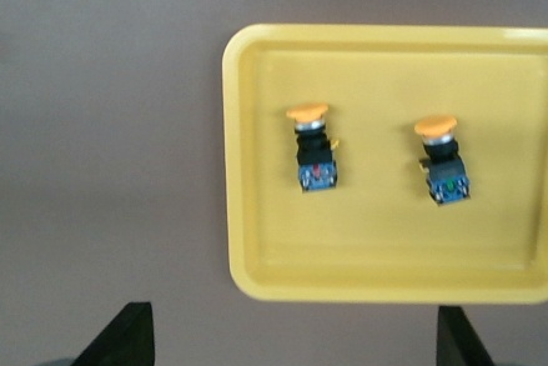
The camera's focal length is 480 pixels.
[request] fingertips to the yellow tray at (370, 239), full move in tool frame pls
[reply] 52 millimetres to the right, 77 millimetres down, 320 millimetres forward.
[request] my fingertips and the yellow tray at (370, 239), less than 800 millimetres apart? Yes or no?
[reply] Yes.
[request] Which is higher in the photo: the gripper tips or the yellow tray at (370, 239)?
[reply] The yellow tray at (370, 239).
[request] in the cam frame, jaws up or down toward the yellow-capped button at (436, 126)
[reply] Up.
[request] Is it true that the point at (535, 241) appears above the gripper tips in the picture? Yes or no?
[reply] Yes.
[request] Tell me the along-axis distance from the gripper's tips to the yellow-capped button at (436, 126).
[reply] 276 millimetres.
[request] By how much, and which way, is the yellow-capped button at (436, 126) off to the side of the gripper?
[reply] 106 millimetres to the right.
